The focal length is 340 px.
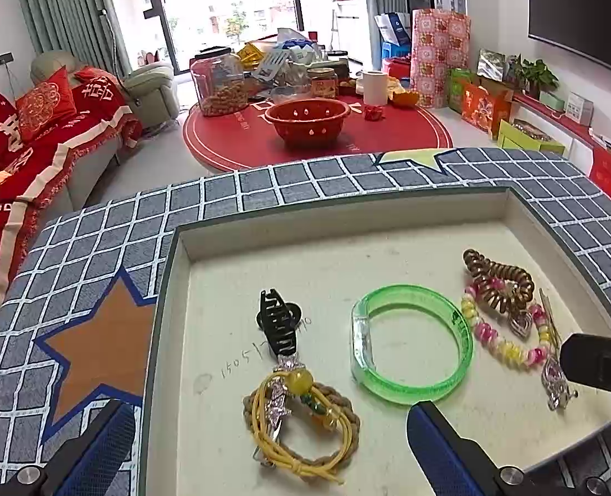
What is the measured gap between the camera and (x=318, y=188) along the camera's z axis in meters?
0.34

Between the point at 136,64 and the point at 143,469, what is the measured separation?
3816mm

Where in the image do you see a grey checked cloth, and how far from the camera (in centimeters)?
[88, 261], 28.7 centimeters

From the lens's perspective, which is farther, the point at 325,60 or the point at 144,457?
the point at 325,60

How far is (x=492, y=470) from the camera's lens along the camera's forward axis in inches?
2.47

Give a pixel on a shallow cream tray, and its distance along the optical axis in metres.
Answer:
[378,211], 0.265 metres

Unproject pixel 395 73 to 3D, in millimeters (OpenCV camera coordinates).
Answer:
(716, -1372, 2360)

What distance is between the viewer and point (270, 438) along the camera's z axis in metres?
0.14

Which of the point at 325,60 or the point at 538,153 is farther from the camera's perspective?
the point at 325,60

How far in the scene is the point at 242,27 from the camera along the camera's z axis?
3.70 metres

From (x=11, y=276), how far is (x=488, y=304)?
1.04 metres

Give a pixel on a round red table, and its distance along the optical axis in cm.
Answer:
[230, 135], 82.7 cm

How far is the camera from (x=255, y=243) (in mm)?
263

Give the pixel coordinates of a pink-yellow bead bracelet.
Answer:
(507, 346)

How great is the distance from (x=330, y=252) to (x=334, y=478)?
0.16m

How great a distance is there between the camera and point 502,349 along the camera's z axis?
17.5cm

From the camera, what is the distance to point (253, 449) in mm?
149

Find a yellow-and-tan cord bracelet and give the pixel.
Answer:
(302,434)

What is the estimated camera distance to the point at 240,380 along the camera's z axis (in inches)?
7.08

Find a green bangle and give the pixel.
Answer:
(411, 344)

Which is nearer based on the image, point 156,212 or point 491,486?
point 491,486

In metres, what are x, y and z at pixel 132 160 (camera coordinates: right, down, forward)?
(-1.080, -0.603, 1.946)

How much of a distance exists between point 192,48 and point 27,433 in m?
4.67
